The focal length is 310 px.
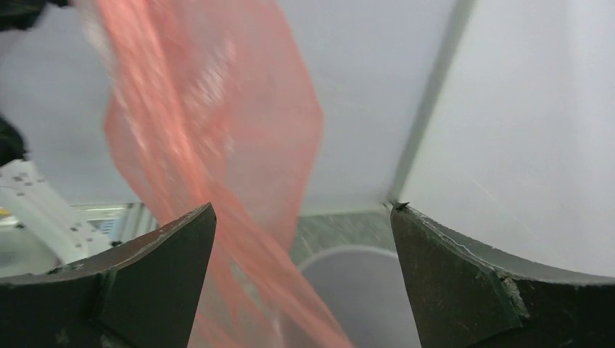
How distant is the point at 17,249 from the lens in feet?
1.971

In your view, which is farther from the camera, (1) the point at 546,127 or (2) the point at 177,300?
(1) the point at 546,127

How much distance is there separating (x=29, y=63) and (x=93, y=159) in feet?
0.766

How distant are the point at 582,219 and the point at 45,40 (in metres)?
1.015

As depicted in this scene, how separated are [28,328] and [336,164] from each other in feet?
2.924

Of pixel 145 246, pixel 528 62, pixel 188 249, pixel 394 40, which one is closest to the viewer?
pixel 145 246

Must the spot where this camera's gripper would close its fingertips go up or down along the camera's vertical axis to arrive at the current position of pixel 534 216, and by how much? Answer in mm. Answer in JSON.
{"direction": "down", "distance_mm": 63}

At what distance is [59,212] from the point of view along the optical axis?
1.597 ft

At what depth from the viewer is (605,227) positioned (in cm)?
48.7

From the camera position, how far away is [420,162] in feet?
3.031

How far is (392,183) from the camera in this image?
1025 mm

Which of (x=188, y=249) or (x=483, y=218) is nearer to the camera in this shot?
(x=188, y=249)

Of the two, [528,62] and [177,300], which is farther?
[528,62]

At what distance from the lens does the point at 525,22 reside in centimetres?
60.6

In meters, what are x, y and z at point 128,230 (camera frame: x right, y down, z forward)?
(-0.443, 0.137, 0.776)

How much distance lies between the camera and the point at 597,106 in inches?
19.43

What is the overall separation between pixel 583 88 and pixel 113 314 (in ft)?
2.264

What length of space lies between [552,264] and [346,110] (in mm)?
550

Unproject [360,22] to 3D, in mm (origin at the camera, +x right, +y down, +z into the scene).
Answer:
(123, -348, 710)

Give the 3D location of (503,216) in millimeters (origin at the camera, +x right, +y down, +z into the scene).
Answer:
(419, 88, 659)

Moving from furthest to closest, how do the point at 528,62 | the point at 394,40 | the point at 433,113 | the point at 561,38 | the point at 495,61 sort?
the point at 433,113 > the point at 394,40 > the point at 495,61 > the point at 528,62 > the point at 561,38

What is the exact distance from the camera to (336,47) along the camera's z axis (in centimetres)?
73.1

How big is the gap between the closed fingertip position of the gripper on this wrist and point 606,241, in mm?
587

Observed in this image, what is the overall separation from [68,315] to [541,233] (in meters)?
0.720

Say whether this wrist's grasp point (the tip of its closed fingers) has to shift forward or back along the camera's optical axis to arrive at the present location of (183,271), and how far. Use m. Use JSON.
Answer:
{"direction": "back", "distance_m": 0.039}

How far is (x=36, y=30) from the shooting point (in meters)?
0.579

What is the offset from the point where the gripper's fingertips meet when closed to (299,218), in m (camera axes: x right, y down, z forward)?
(-0.016, 0.108, 0.750)
